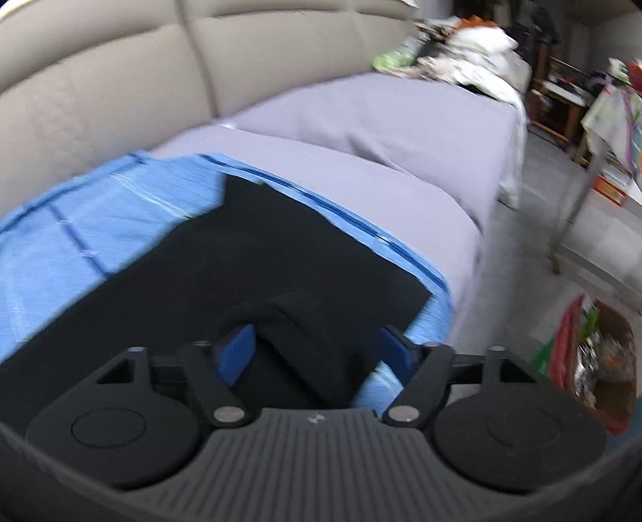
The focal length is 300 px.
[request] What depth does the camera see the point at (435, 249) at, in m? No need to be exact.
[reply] 0.29 metres.
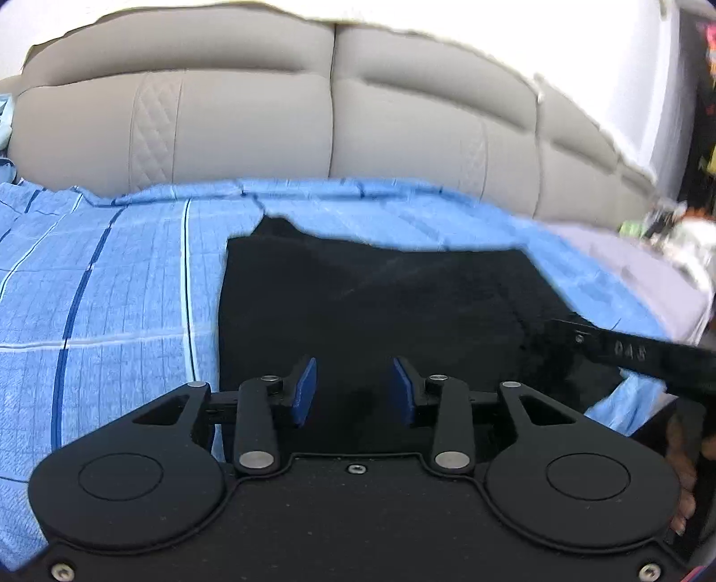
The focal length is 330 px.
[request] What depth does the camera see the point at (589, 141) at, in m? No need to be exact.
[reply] 0.94 metres.
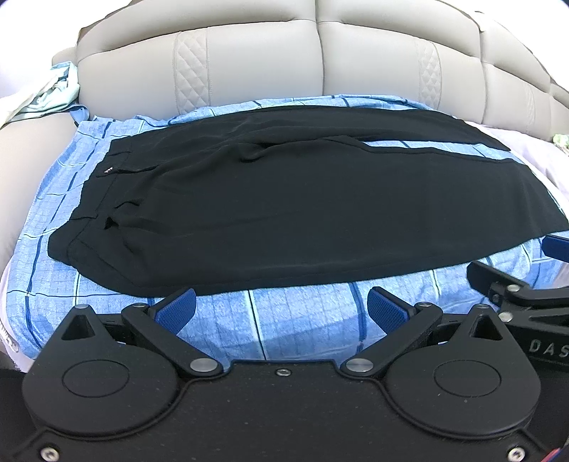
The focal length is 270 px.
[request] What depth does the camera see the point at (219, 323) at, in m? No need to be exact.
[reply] 0.23 metres.
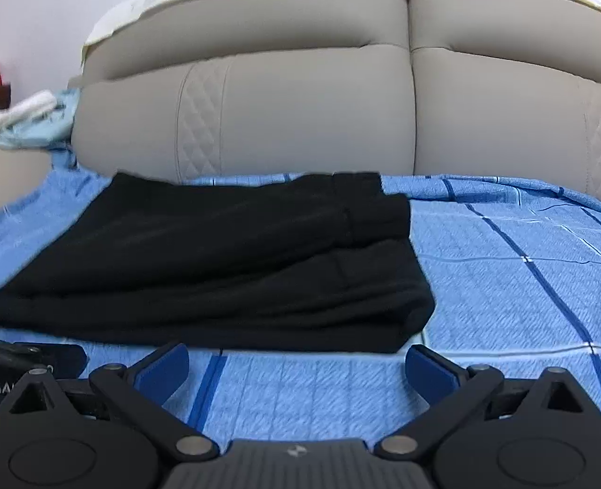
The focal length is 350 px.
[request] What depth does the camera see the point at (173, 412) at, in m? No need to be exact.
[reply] 0.14 metres.
